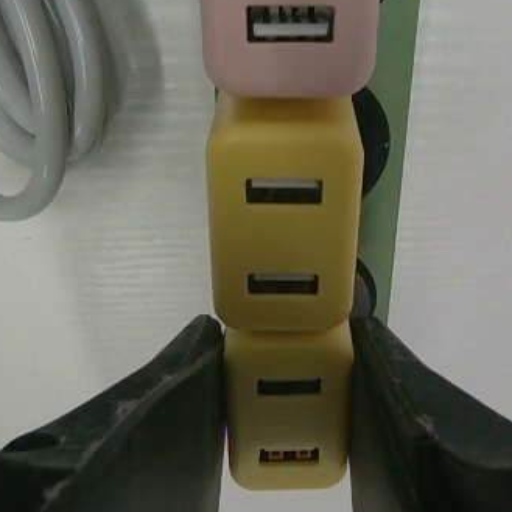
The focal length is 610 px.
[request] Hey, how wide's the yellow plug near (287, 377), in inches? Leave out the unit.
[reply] 1.0
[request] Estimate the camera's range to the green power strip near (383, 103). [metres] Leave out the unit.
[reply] 0.138
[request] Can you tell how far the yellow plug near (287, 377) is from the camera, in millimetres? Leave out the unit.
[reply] 119
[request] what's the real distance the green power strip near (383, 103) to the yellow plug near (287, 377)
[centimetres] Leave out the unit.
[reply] 6.5
